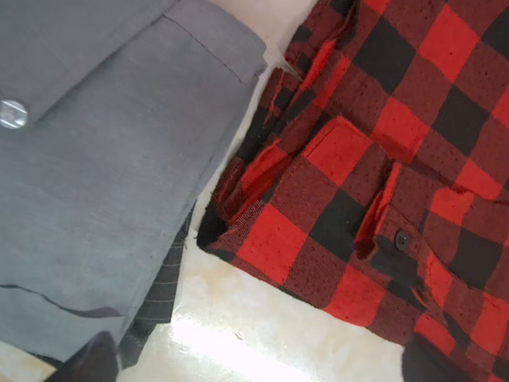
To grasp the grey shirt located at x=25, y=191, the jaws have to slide left.
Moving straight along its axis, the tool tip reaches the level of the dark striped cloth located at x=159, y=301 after 8.1 centimetres.
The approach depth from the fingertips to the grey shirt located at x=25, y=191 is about 6.9 centimetres.
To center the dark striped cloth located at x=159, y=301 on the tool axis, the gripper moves 6.2 centimetres left and 6.7 centimetres down.
